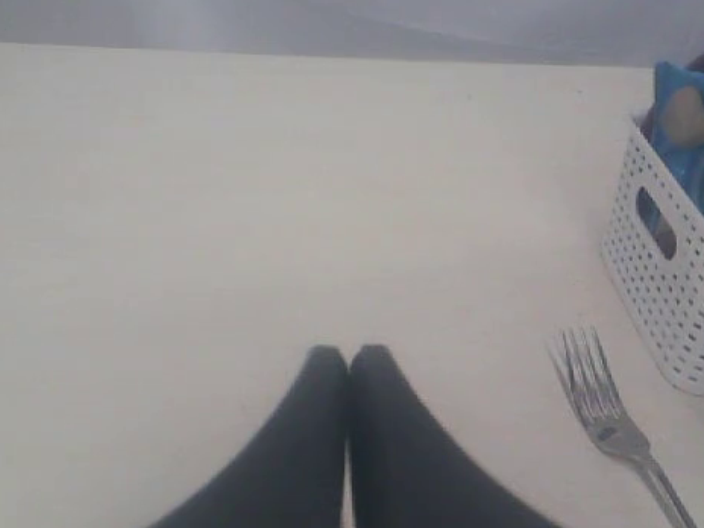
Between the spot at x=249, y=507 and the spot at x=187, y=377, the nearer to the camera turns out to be the spot at x=249, y=507.
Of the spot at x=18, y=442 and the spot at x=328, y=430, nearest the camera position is the spot at x=328, y=430.
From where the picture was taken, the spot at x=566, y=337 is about 398 mm away.
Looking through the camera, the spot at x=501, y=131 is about 574 mm away.
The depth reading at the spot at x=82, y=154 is 487 mm.
